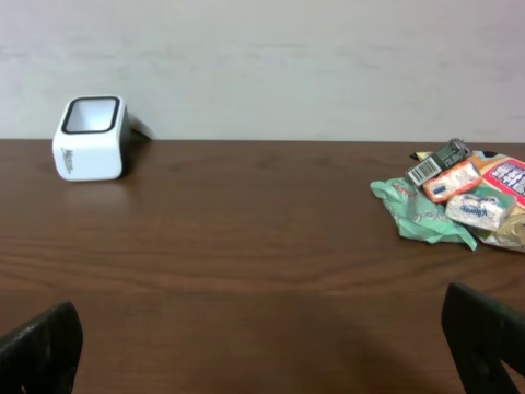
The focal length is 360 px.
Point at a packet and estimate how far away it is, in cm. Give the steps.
Position in the image: (423, 223)
Edge pixels: (407, 237), (432, 204)
Span in the image = sqrt((432 - 407)^2 + (237 - 204)^2) = 41 px
Real span: about 4.5 cm
Distance from the camera = focal length * real span / span in the image = 360 * 4.5 / 41 = 39.5 cm
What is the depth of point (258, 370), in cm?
25.7
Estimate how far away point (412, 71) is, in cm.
54.8
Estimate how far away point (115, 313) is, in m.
0.300
